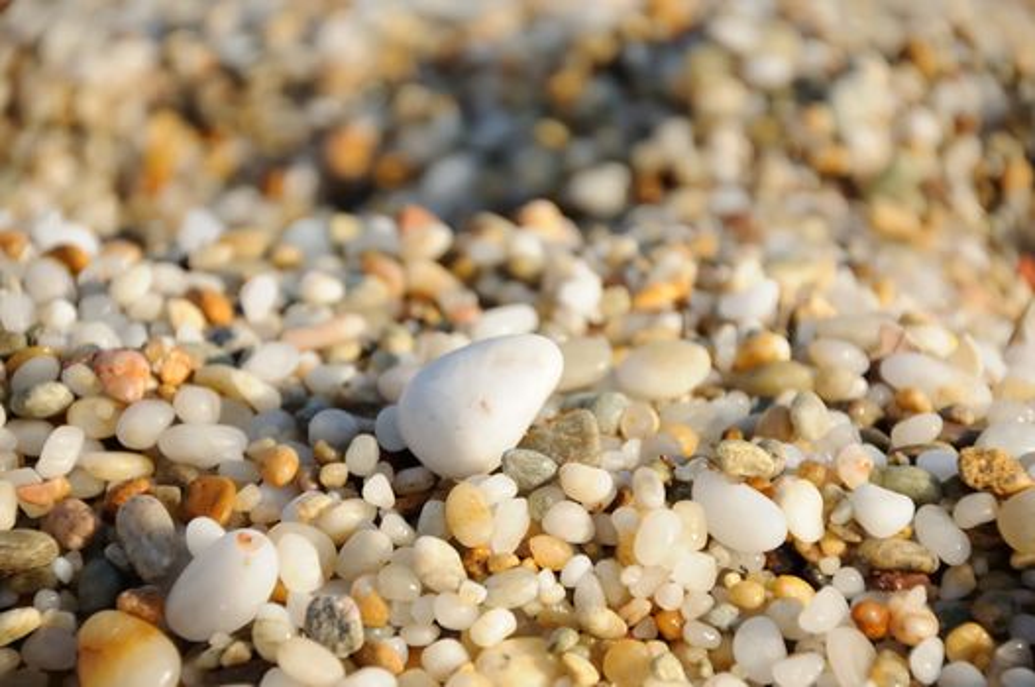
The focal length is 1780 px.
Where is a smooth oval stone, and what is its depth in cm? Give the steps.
Location: (478, 403)
Endpoints: (411, 450), (554, 344)
Span in the image = √((554 − 411)² + (450 − 344)²) = 178 px
Real span ≈ 2.1 cm
Depth = focal length × real span / span in the image = 1780 × 2.1 / 178 = 21.0 cm
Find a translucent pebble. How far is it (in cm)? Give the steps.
Location: (203, 444)
Endpoints: (160, 444), (246, 444)
Span in the image = 246 − 160 = 86 px
Real span ≈ 1.1 cm
Depth = focal length × real span / span in the image = 1780 × 1.1 / 86 = 22.8 cm
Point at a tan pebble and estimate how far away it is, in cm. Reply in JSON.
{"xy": [468, 515], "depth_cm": 20.7}
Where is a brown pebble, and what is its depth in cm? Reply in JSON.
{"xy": [992, 472], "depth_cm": 21.2}
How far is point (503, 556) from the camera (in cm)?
20.8
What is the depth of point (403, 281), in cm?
27.8
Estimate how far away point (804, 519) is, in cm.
21.1
